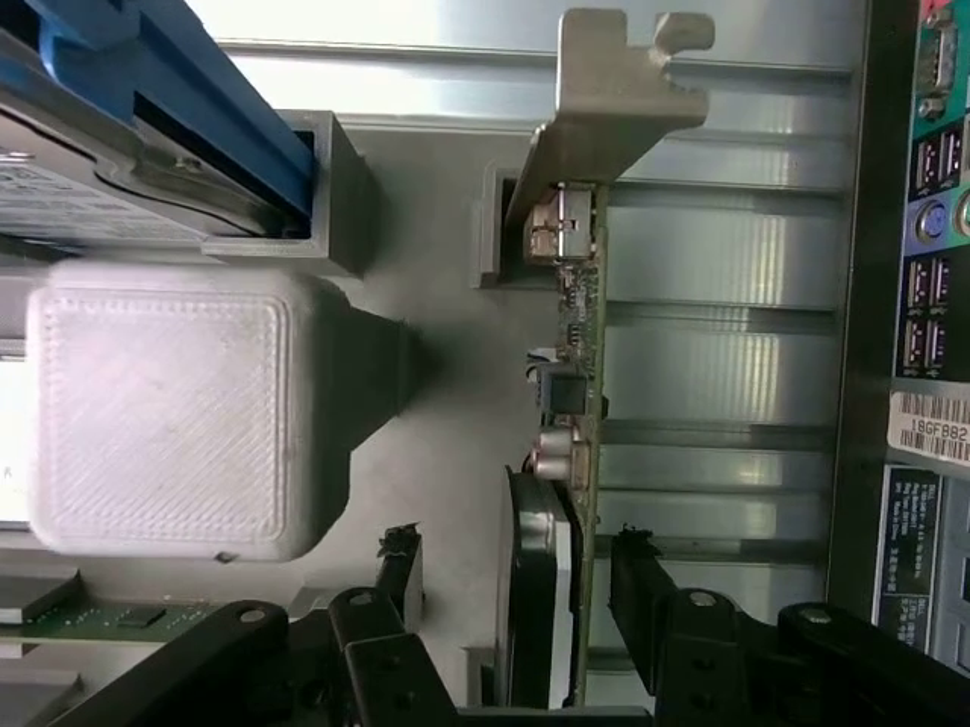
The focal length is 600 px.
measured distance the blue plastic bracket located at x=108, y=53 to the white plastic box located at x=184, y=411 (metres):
0.048
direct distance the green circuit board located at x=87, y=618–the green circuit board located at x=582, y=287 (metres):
0.180
